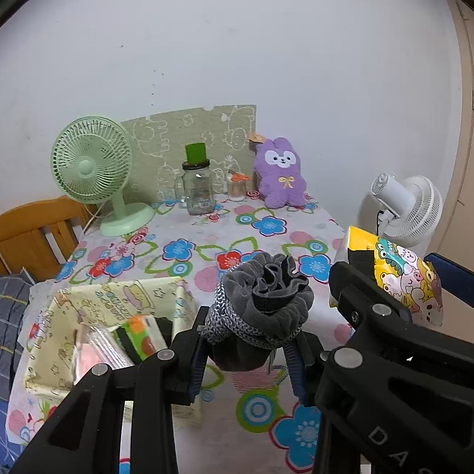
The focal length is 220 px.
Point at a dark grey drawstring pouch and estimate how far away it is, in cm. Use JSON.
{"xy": [263, 303], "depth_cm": 7.9}
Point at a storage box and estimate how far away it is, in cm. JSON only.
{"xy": [109, 303], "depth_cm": 25.5}
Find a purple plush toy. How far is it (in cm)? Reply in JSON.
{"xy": [277, 163], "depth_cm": 57.7}
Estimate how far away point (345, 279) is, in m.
0.097
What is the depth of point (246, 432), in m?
0.192
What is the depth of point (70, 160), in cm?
34.6
